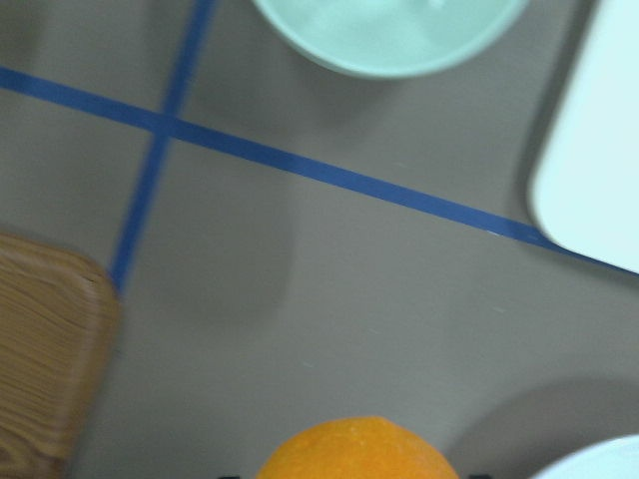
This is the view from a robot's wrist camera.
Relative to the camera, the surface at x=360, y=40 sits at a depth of 23.4 cm.
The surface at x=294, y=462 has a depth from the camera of 13.1 cm.
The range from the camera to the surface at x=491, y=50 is 25.5 cm.
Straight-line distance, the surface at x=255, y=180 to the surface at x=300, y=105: 4.6 cm.
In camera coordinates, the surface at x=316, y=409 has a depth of 26.0 cm.
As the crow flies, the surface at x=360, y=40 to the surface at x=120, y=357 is 20.6 cm.
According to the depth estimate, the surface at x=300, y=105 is 24.7 cm from the camera.
